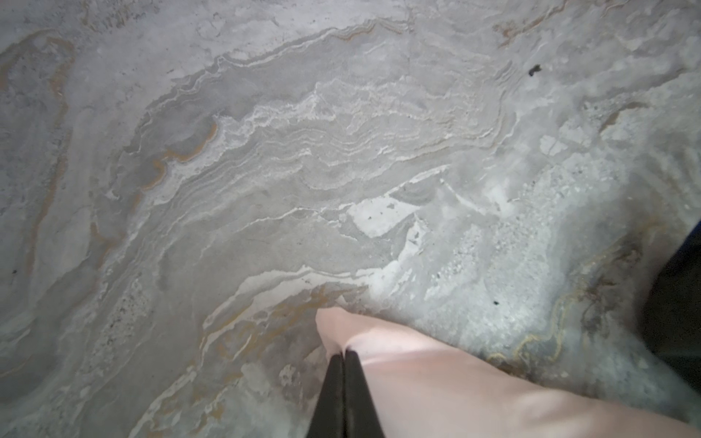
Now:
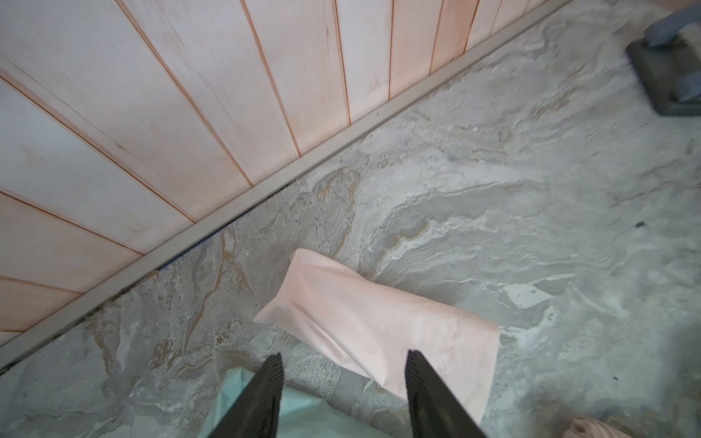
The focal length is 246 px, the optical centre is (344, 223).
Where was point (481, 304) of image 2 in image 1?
[313, 246]
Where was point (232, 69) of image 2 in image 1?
out of view
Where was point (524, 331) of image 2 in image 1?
[379, 272]
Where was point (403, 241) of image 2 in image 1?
[174, 167]
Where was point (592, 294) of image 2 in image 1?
[471, 190]
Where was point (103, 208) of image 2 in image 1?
out of view
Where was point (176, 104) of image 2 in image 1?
out of view
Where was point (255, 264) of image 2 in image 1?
out of view
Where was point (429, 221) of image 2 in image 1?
[220, 120]
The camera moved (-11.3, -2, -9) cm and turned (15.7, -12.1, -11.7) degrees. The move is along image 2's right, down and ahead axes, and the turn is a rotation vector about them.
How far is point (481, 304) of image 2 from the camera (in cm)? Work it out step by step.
Match in image 1: (313, 246)
Lens distortion: small
Corrected for the turn = (313, 246) rotated by (-15.7, 12.1, 11.7) degrees = (353, 315)
Shift in x = 353 - 481 = -128 px
Pixels from centre = 353 - 344 = 9 px
Depth = (focal length · move right - pixels from centre · move ahead) / shift = (246 · (-11.3) - 9 · (-9)) / (-128) = (-2779.8 - (-81)) / (-128) = -2698.8 / (-128) = 21.1 cm
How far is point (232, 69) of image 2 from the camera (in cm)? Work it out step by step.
Match in image 1: out of view, so can't triangulate
Estimated depth ≈ 20.2 cm
